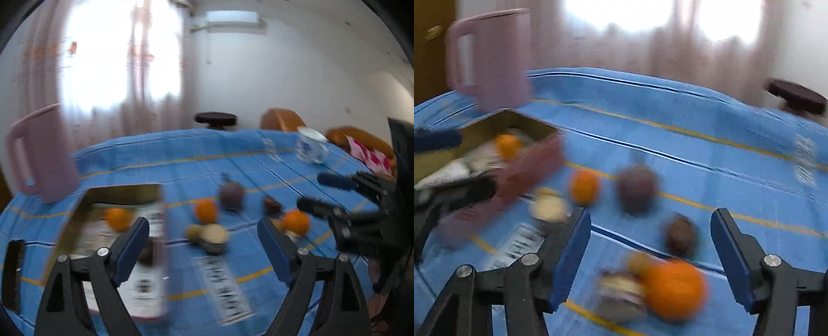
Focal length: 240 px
<question>Quick check: how far is the surface at (578, 320) from the surface at (585, 144)?
[A] 0.255 m
[B] 0.555 m
[C] 1.206 m</question>
<answer>[A]</answer>
<question>Give the depth of the small dark fruit at (680, 234) relative to the camera.
[A] 0.093 m
[B] 0.044 m
[C] 0.197 m
[D] 0.417 m</question>
<answer>[C]</answer>
<question>Which is closer to the camera if you compare the surface at (709, 185) and the large orange at (676, 289)?
[A] the large orange at (676, 289)
[B] the surface at (709, 185)</question>
<answer>[A]</answer>
<question>I'm trying to figure out if the surface at (826, 136) or the surface at (578, 320) is closer to the camera. Which?
[A] the surface at (826, 136)
[B] the surface at (578, 320)</question>
<answer>[B]</answer>
<question>Compare the surface at (776, 70) with the surface at (585, 144): which one is closer to the camera?
[A] the surface at (776, 70)
[B] the surface at (585, 144)</question>
<answer>[B]</answer>
<question>From where the camera is, is the surface at (721, 160) the more distant one compared to the surface at (629, 251)?
[A] Yes
[B] No</question>
<answer>[A]</answer>
<question>Judging from the image, how far is the small dark fruit at (680, 234) from the large orange at (676, 289)?
[A] 0.038 m
[B] 0.059 m</question>
<answer>[B]</answer>
